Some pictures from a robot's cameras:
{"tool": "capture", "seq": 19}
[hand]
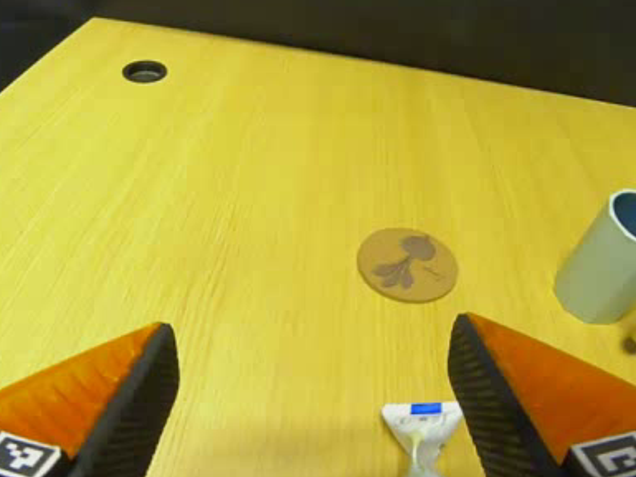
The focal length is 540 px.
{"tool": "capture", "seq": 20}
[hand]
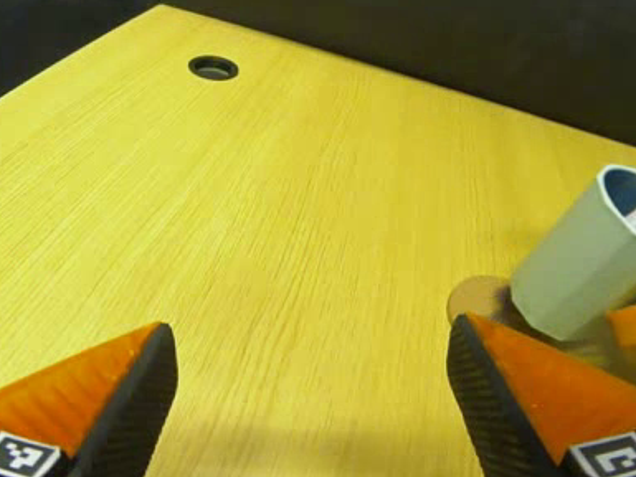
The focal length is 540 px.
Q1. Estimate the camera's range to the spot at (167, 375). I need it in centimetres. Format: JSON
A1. {"result_cm": 14.2}

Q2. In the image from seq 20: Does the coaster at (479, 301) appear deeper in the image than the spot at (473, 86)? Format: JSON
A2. {"result": false}

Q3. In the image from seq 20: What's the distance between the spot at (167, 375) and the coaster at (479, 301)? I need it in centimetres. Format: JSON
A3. {"result_cm": 26.9}

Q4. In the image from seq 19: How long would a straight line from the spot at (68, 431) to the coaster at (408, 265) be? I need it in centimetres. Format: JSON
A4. {"result_cm": 34.0}

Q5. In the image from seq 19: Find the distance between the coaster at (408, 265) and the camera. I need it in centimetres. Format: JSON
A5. {"result_cm": 41.3}

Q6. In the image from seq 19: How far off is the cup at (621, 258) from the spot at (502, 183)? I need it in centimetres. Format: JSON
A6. {"result_cm": 20.2}

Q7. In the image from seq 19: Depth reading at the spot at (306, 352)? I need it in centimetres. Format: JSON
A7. {"result_cm": 34.6}

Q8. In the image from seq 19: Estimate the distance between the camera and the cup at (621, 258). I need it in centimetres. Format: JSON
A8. {"result_cm": 32.9}

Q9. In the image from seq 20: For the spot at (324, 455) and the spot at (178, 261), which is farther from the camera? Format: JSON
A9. {"result": "spot at (178, 261)"}

